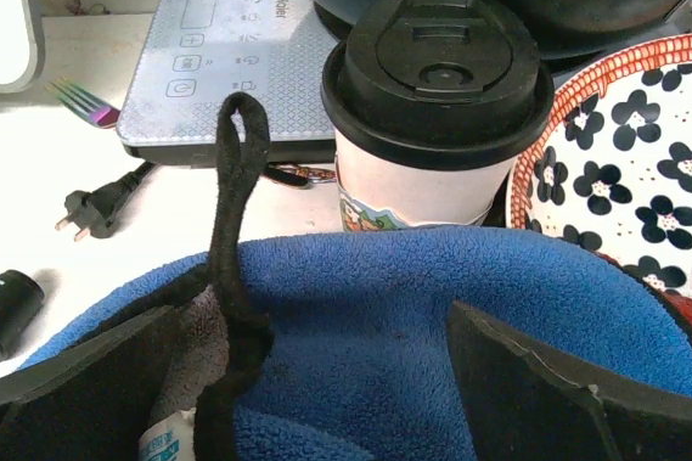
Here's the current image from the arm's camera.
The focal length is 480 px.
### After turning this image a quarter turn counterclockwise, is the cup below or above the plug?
Above.

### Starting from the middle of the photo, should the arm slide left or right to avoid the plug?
Right.

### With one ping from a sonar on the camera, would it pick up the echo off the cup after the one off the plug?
No.

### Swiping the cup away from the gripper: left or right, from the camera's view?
Right.

